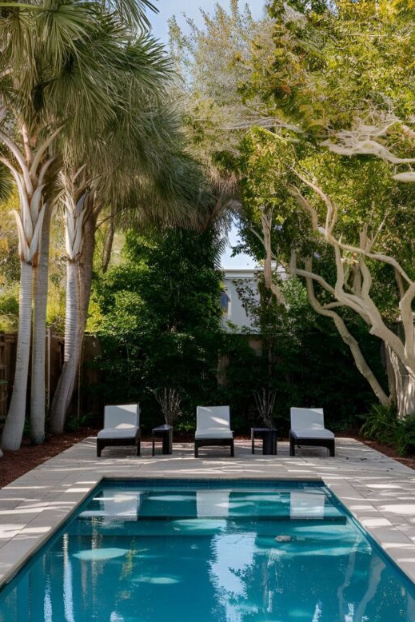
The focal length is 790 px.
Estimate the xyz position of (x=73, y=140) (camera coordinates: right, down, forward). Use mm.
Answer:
(-1784, -2268, 10474)

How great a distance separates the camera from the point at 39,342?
1333cm

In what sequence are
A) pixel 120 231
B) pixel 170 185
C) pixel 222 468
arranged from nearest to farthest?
pixel 222 468, pixel 170 185, pixel 120 231

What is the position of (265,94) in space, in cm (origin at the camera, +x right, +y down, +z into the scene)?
(79, -298, 1084)

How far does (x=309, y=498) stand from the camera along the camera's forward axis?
9.76 m

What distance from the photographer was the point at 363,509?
321 inches

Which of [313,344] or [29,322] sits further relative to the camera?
[313,344]

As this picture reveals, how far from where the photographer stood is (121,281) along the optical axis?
16.6 meters

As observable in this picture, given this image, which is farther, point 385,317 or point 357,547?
point 385,317

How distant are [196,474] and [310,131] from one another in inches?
192

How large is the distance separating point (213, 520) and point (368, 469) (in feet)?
11.3

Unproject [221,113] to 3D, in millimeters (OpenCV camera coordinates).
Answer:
(304, -4175, 16614)

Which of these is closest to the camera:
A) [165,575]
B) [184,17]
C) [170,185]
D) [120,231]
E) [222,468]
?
[165,575]

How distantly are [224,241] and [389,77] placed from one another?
1011 centimetres

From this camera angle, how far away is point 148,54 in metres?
11.5

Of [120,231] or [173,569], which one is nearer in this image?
[173,569]

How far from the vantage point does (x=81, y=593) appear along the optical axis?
5902 millimetres

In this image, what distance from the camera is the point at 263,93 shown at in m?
10.9

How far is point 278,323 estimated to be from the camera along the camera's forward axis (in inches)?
640

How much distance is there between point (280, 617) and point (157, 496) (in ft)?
15.1

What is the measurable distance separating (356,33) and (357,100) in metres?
0.80

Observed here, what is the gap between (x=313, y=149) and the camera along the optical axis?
11508mm

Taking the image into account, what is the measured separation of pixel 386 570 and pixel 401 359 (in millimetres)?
6646
